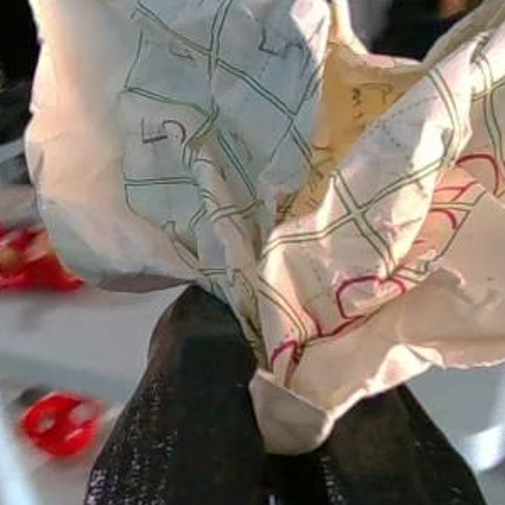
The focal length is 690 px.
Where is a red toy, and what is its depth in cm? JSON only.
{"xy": [5, 260], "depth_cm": 89.7}
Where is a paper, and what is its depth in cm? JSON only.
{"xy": [222, 146], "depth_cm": 10.3}
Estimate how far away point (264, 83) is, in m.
0.095
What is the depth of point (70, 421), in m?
1.279
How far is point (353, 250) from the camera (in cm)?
6.7
